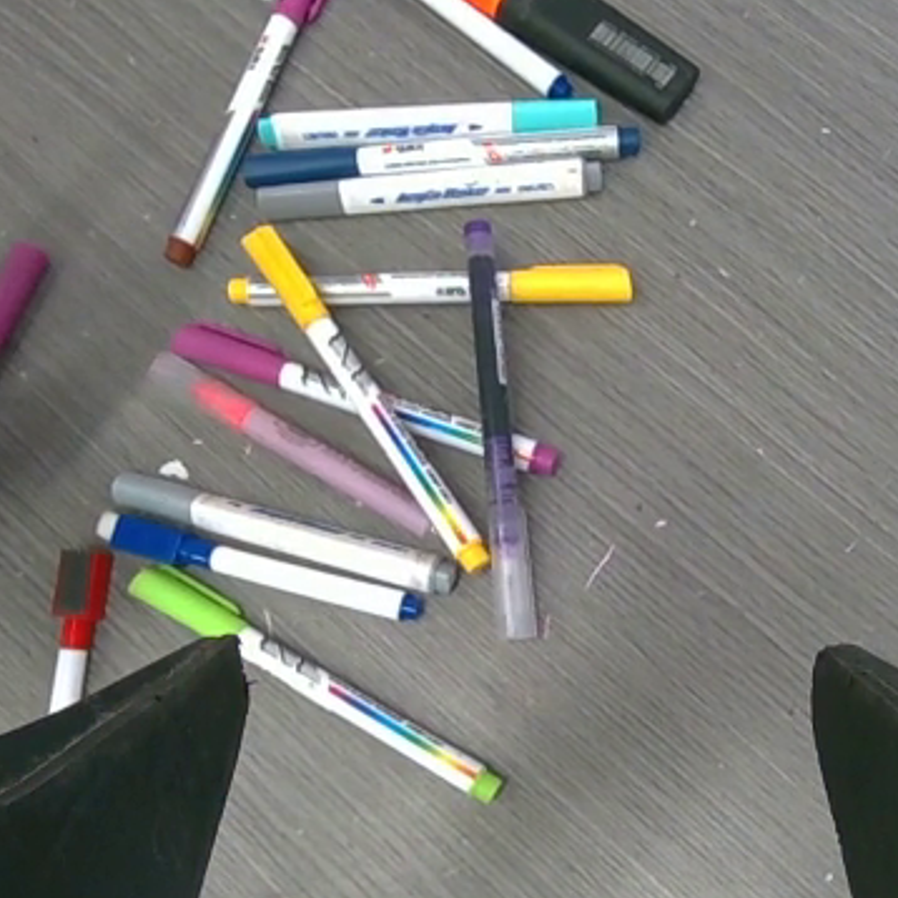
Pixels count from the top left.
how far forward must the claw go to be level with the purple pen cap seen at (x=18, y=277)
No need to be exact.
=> 0.22 m
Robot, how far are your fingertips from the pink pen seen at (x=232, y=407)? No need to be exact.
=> 0.22 m
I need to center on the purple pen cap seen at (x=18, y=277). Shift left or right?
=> Left
